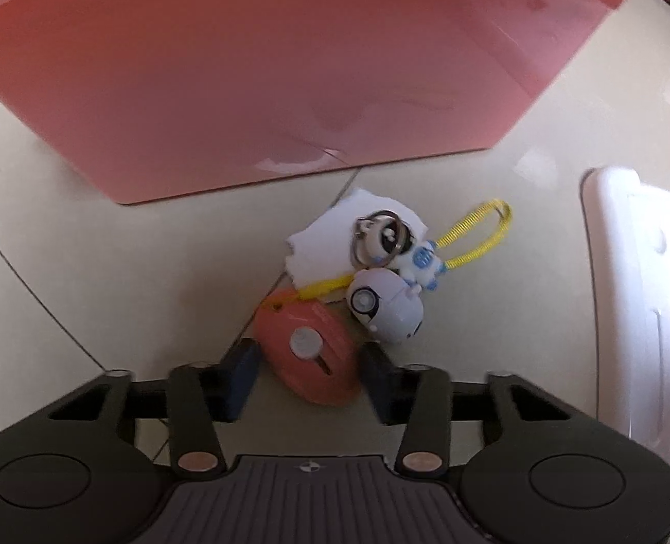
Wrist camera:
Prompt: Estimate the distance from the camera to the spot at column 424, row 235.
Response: 20.2cm.

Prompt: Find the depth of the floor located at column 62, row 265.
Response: Around 18.5cm.

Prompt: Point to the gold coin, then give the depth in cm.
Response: There isn't a gold coin in this view.

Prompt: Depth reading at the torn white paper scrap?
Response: Its depth is about 19.6cm.

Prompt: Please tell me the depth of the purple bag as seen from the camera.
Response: I don't see a purple bag.

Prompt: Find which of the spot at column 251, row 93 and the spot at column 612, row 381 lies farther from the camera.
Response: The spot at column 612, row 381, I'd say.

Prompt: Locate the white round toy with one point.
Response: column 389, row 309

